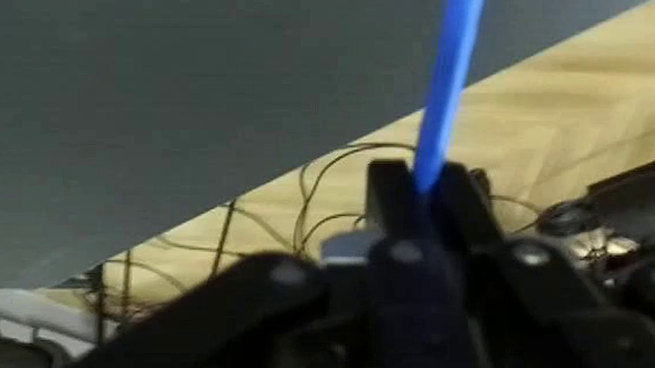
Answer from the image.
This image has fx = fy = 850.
[INFO] sensor-to-point at (98, 360) distance: 101 mm
[INFO] the point at (56, 103) range from camera: 504 mm
[INFO] farther object (the point at (312, 139) | the point at (395, 194)): the point at (312, 139)
[INFO] the point at (562, 260) depth estimate: 132 mm
